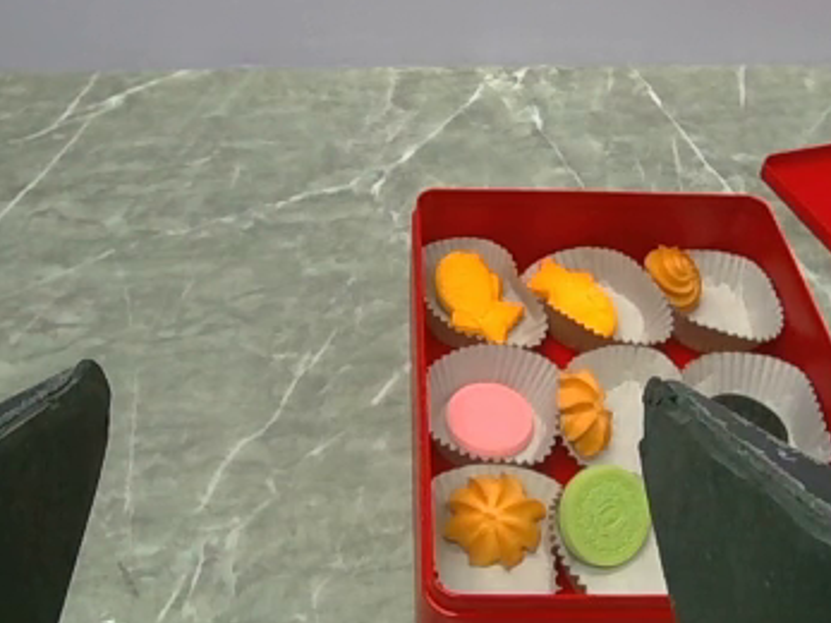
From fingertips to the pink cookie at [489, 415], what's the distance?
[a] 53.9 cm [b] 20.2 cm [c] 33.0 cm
c

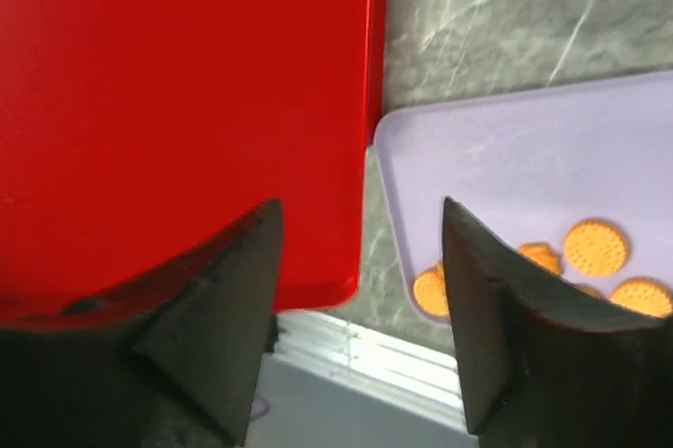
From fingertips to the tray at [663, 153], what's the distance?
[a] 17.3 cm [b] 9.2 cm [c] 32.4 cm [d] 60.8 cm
c

